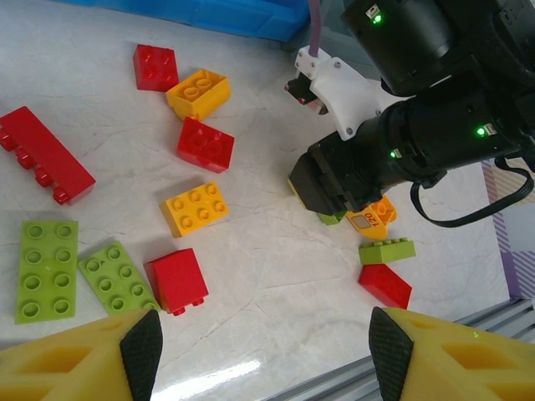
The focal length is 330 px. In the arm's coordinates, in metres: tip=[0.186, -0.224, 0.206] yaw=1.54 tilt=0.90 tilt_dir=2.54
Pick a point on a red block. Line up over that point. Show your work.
Red block: pixel (177, 280)
Spot straight below the gripper: (125, 304)
Gap right in the image ~ 0.030 m
Gap up in the image ~ 0.017 m
Image right, in the arm's axes = (cos(yaw), sin(yaw)) = (cos(1.54), sin(1.54)) = (0.031, 1.000)
Image up, in the arm's axes = (-sin(yaw), cos(yaw)) = (-1.000, 0.031)
Move = gap right * image right + gap up * image up = 0.030 * (0.031, 1.000) + 0.017 * (-1.000, 0.031) = (-0.016, 0.031) m
Goal = tip + move = (0.186, -0.224) + (-0.016, 0.031) = (0.170, -0.193) m
Length of the move = sqrt((-0.016)**2 + 0.031**2) = 0.035 m
Lined up already (within 0.02 m)? 0.035 >= 0.02, so no
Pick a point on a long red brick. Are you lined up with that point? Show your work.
Long red brick: pixel (46, 165)
Spot straight below the gripper: (125, 304)
Gap right in the image ~ -0.061 m
Gap up in the image ~ 0.087 m
Image right, in the arm's axes = (cos(yaw), sin(yaw)) = (cos(1.54), sin(1.54)) = (0.031, 1.000)
Image up, in the arm's axes = (-sin(yaw), cos(yaw)) = (-1.000, 0.031)
Move = gap right * image right + gap up * image up = -0.061 * (0.031, 1.000) + 0.087 * (-1.000, 0.031) = (-0.089, -0.058) m
Goal = tip + move = (0.186, -0.224) + (-0.089, -0.058) = (0.097, -0.282) m
Length of the move = sqrt((-0.089)**2 + (-0.058)**2) = 0.106 m
Lined up (within 0.02 m)? 0.106 >= 0.02, so no
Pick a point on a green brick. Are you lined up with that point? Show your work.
Green brick: pixel (386, 249)
Spot straight below the gripper: (125, 304)
Gap right in the image ~ 0.267 m
Gap up in the image ~ 0.053 m
Image right, in the arm's axes = (cos(yaw), sin(yaw)) = (cos(1.54), sin(1.54)) = (0.031, 1.000)
Image up, in the arm's axes = (-sin(yaw), cos(yaw)) = (-1.000, 0.031)
Move = gap right * image right + gap up * image up = 0.267 * (0.031, 1.000) + 0.053 * (-1.000, 0.031) = (-0.045, 0.269) m
Goal = tip + move = (0.186, -0.224) + (-0.045, 0.269) = (0.141, 0.045) m
Length of the move = sqrt((-0.045)**2 + 0.269**2) = 0.273 m
Lined up (within 0.02 m)? 0.273 >= 0.02, so no
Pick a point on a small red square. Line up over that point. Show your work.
Small red square: pixel (156, 68)
Spot straight below the gripper: (125, 304)
Gap right in the image ~ 0.003 m
Gap up in the image ~ 0.191 m
Image right, in the arm's axes = (cos(yaw), sin(yaw)) = (cos(1.54), sin(1.54)) = (0.031, 1.000)
Image up, in the arm's axes = (-sin(yaw), cos(yaw)) = (-1.000, 0.031)
Move = gap right * image right + gap up * image up = 0.003 * (0.031, 1.000) + 0.191 * (-1.000, 0.031) = (-0.191, 0.009) m
Goal = tip + move = (0.186, -0.224) + (-0.191, 0.009) = (-0.005, -0.215) m
Length of the move = sqrt((-0.191)**2 + 0.009**2) = 0.191 m
Lined up already (within 0.02 m)? 0.191 >= 0.02, so no
